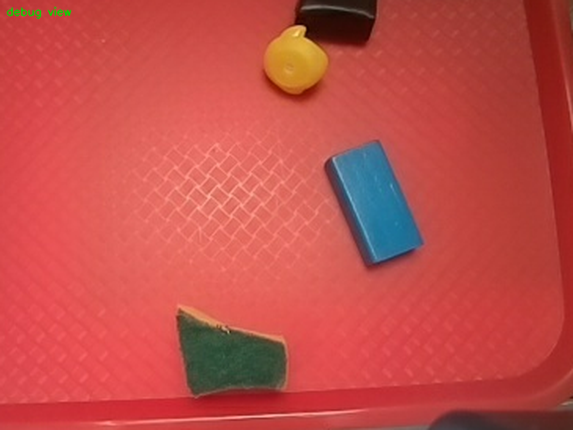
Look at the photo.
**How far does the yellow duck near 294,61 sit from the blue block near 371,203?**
About 86 mm.

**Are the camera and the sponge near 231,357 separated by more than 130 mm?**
Yep.

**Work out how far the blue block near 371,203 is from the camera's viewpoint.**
About 283 mm.

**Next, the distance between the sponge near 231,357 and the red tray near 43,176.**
About 150 mm.

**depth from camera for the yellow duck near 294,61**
About 291 mm.

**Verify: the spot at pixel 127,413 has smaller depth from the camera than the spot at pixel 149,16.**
Yep.

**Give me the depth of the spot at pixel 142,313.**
About 275 mm.

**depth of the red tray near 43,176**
About 285 mm.

